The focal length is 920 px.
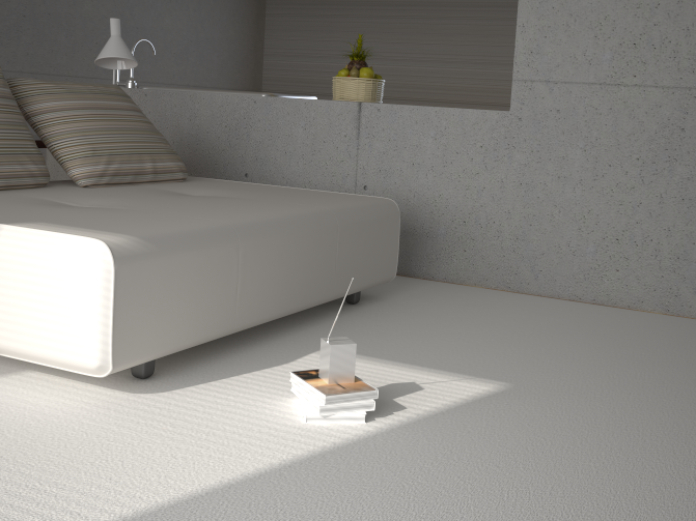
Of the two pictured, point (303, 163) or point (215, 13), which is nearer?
point (303, 163)

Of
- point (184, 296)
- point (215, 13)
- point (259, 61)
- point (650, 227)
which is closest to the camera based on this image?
point (184, 296)

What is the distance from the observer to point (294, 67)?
33.9ft

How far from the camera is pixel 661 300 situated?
15.7 feet

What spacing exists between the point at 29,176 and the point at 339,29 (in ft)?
20.9

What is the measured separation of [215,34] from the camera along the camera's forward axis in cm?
966

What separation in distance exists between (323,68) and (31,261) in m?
7.50

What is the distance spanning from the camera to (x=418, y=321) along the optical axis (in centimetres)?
431

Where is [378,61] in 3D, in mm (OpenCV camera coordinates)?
(326, -2162, 9838)

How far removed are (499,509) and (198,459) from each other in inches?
32.4

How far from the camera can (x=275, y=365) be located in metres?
3.49

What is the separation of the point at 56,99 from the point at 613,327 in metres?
2.93

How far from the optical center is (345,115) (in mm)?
5512

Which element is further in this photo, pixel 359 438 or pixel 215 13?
pixel 215 13

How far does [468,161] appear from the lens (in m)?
5.18

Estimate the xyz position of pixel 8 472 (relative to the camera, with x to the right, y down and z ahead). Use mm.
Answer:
(-859, 537, 2420)

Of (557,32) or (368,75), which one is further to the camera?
(368,75)

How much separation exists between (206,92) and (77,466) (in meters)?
3.87

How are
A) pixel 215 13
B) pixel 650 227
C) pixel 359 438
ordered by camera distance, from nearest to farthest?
pixel 359 438 → pixel 650 227 → pixel 215 13

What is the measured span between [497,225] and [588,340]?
1196 mm

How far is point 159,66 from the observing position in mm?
8955

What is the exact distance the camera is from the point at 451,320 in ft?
14.3

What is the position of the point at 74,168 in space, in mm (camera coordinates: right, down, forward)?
(-1289, -439, 4383)
